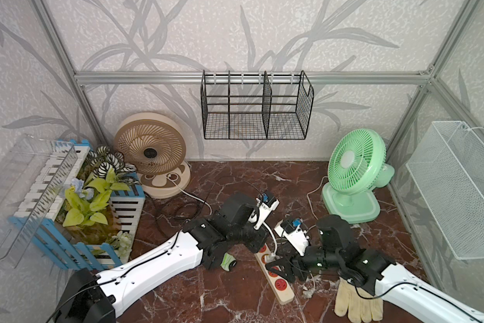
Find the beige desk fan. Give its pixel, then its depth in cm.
(153, 145), 93.8 cm
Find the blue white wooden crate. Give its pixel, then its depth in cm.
(78, 211), 75.6 cm
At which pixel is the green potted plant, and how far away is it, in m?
(85, 201), 0.814 m
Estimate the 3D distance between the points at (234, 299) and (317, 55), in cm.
81.5
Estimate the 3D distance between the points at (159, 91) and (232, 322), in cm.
80.1
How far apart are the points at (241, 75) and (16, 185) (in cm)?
71.4
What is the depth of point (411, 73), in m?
0.967
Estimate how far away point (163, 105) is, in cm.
107.1
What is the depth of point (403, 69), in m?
0.965
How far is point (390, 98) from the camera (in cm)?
105.6
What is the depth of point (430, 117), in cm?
100.1
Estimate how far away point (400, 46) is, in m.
0.910
